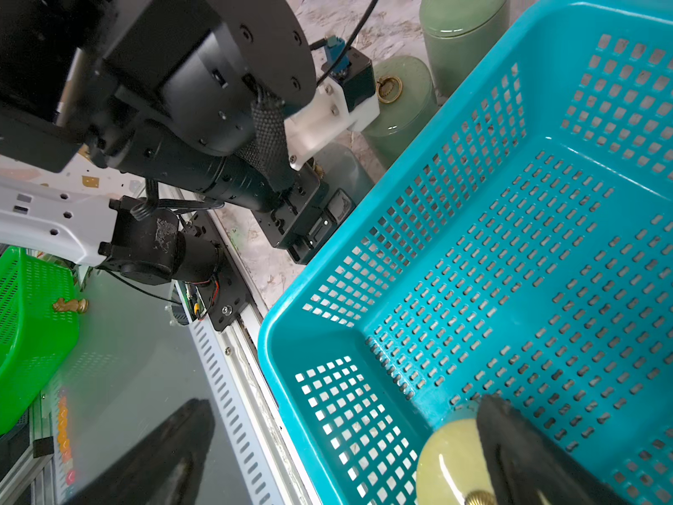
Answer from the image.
What's the image-vertical offset of the grey-green tea canister at 463,25 from the gripper's line in the wrist camera? -> 5.7 inches up
What advance is still needed to bring the fingertips level with the grey-green tea canister at 463,25? -> 9.9 inches
Sideways distance, fingertips to the grey-green tea canister at 463,25? -> 4.1 inches to the right
What is the remaining forward travel for the fingers to reach the turquoise basket at 539,269? -> 6.2 inches
How far should the hand move laterally to line up with the turquoise basket at 539,269? -> 6.6 inches to the right
